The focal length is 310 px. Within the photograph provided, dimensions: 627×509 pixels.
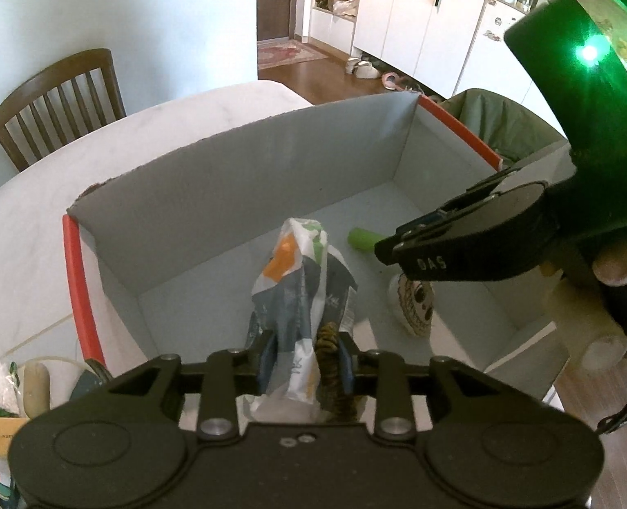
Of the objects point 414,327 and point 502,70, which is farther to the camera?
point 502,70

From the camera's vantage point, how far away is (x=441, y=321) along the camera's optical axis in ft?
0.75

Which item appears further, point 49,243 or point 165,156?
point 49,243

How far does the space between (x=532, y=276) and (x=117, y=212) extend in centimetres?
29.8

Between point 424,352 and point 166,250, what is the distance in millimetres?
208

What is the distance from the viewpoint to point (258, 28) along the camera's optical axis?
2178 millimetres

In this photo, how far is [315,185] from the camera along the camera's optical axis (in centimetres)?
25.2

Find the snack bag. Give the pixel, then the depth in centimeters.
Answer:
(302,299), 14.7 centimeters

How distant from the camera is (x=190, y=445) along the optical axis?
50mm

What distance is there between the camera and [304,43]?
2.37 meters

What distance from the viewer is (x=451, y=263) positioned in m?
0.12

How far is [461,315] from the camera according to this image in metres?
0.23

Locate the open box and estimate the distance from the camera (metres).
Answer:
(216,210), 0.208 metres

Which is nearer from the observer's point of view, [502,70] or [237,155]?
[237,155]

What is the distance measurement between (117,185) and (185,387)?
0.12m

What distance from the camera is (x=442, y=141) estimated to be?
22.7cm

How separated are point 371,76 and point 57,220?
7.553 ft

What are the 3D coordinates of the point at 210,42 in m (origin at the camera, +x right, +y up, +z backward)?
(-0.370, 0.784, -0.874)

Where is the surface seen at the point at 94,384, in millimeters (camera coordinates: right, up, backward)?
(-170, -99, -175)
